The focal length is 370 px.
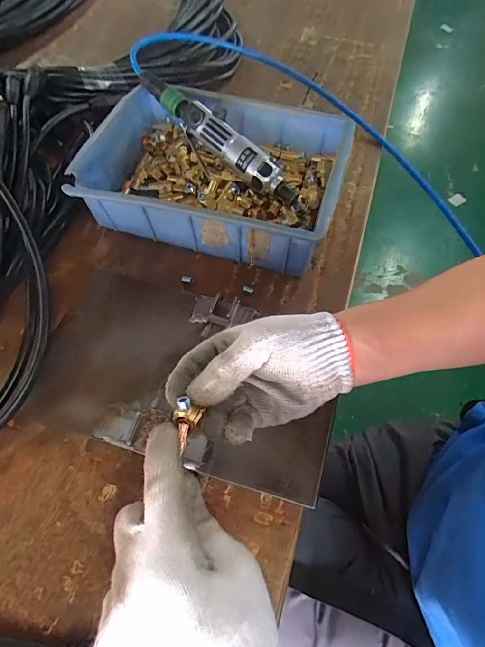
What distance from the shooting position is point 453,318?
0.324m

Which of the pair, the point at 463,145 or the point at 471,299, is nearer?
the point at 471,299

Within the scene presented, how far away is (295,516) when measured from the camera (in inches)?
12.90

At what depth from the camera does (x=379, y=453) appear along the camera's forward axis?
50.4 cm

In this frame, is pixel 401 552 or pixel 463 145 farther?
pixel 463 145

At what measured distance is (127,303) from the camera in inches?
16.40

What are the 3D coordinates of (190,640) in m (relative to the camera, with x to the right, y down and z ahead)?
(-0.026, 0.156, 0.184)

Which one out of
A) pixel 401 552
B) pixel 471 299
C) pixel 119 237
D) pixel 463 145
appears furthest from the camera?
pixel 463 145

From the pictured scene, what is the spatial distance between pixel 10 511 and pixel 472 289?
457 mm

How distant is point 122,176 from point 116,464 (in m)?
0.361

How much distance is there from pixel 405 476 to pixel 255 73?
70.0cm

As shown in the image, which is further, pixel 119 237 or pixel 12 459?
pixel 119 237

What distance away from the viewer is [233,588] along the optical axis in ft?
0.652

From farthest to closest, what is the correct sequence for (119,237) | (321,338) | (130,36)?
(130,36)
(119,237)
(321,338)

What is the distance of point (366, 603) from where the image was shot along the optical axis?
0.367 meters

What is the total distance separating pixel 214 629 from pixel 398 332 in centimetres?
24.4

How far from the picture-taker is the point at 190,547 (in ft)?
0.668

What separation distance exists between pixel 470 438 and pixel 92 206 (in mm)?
545

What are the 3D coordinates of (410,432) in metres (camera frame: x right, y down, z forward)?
(0.231, 0.150, 0.511)

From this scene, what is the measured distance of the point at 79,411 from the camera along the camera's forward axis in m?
0.352

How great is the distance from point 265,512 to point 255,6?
3.345ft

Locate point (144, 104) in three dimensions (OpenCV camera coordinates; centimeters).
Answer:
(-13.5, -30.2, 51.6)

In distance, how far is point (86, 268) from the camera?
0.452 m
